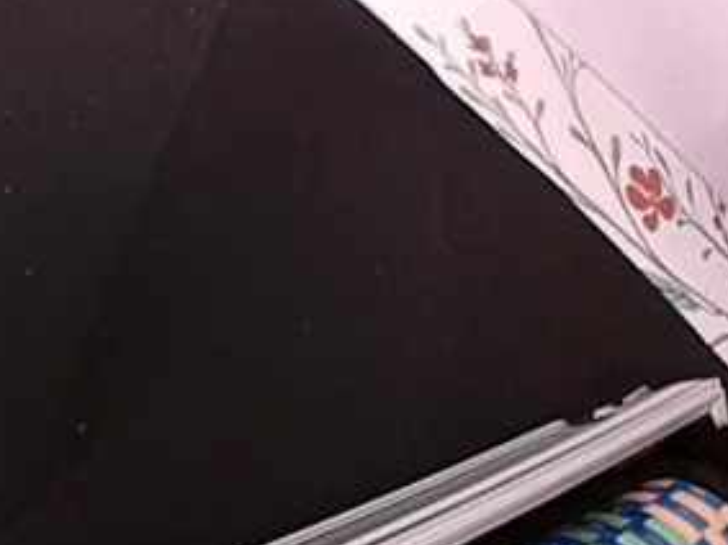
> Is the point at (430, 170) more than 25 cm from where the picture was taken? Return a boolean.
false
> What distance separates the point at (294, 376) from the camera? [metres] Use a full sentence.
The distance between the lens and the point at (294, 376) is 0.136 m.
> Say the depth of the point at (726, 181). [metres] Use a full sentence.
From the viewpoint of this photo, the point at (726, 181) is 0.203 m away.
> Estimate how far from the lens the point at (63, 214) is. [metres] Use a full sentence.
The estimated depth of the point at (63, 214) from the camera is 0.123 m.
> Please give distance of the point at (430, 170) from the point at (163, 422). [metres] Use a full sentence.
The real-world distance between the point at (430, 170) and the point at (163, 422) is approximately 0.068 m.
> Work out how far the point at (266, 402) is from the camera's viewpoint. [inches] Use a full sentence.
The point at (266, 402) sits 5.2 in from the camera.
